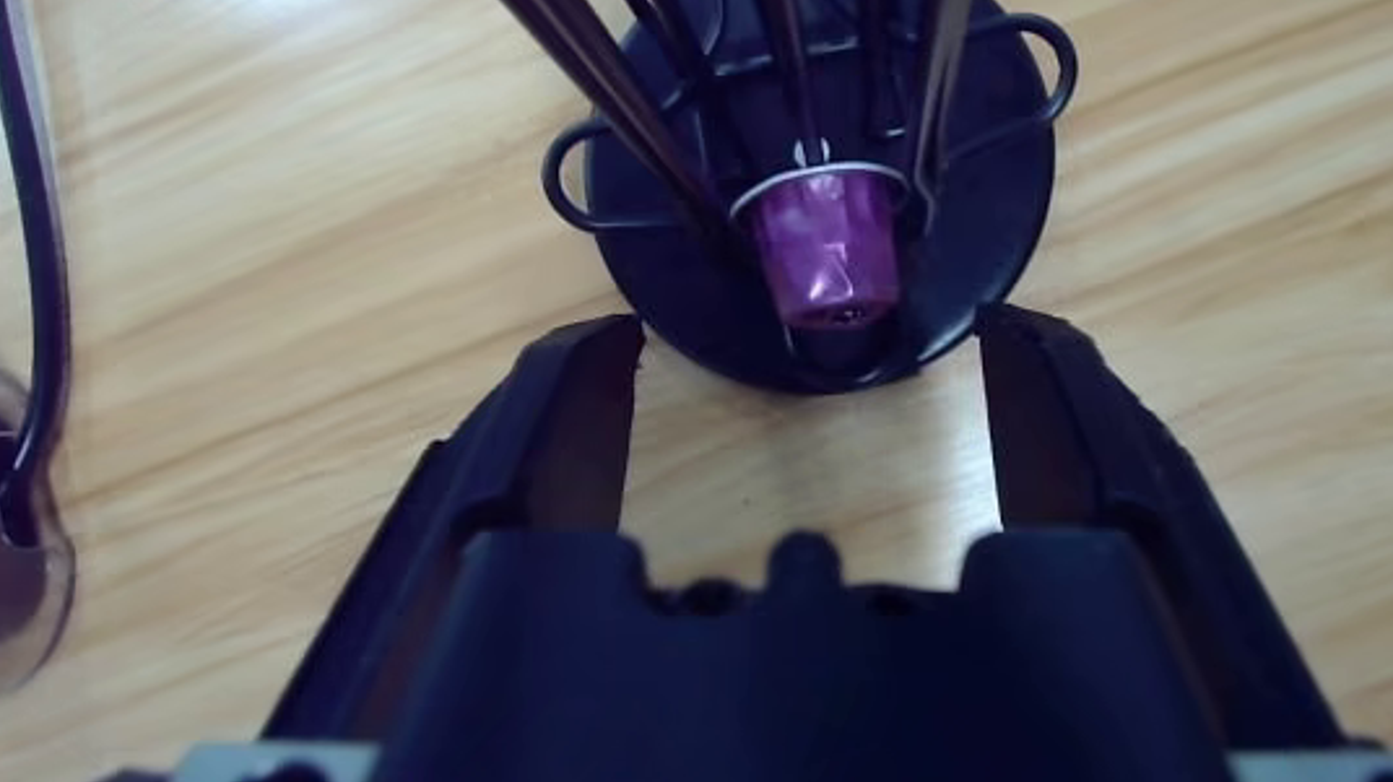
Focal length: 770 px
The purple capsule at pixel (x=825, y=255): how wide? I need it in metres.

0.027 metres

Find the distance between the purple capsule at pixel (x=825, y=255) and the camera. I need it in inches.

5.6 inches

